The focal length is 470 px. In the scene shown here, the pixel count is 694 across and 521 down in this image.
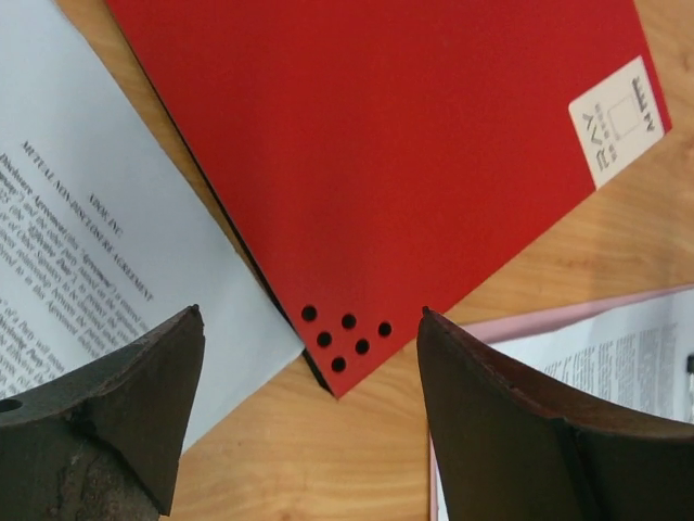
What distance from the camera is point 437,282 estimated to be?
25.2 cm

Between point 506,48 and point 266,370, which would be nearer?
point 266,370

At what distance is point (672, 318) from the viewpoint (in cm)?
40.6

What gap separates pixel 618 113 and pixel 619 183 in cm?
6.3

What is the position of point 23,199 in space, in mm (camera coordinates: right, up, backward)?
(-125, 24, -171)

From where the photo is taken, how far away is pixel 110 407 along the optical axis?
7.7cm

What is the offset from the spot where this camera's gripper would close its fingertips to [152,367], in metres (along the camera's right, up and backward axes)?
(-0.030, -0.004, 0.052)

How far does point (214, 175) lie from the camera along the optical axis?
19.8 centimetres

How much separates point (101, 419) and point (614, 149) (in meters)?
0.337

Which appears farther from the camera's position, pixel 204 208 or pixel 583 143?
pixel 583 143

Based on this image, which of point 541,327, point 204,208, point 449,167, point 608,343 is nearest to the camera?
point 204,208

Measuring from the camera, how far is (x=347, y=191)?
0.746ft

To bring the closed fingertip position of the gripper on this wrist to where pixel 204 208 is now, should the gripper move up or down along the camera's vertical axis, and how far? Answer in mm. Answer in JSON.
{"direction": "up", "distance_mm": 42}

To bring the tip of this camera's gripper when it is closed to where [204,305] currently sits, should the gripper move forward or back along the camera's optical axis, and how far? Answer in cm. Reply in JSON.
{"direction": "forward", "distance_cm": 6.0}

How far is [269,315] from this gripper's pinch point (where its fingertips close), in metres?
0.080

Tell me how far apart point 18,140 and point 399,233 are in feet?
0.559

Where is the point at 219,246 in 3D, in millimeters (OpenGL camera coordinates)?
(-59, 6, -211)

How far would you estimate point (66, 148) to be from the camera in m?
0.177

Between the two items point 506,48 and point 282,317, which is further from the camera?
point 506,48

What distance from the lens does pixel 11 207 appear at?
0.554 ft

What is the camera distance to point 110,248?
7.38 inches

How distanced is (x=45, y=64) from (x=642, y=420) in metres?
0.212

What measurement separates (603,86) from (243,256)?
25.5cm

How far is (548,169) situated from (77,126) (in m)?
0.252

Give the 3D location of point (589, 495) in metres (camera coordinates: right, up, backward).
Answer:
(0.031, -0.030, -0.062)

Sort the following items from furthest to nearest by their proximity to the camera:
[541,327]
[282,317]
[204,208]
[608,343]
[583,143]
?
1. [608,343]
2. [541,327]
3. [583,143]
4. [282,317]
5. [204,208]

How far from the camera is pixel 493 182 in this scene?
26.9 cm
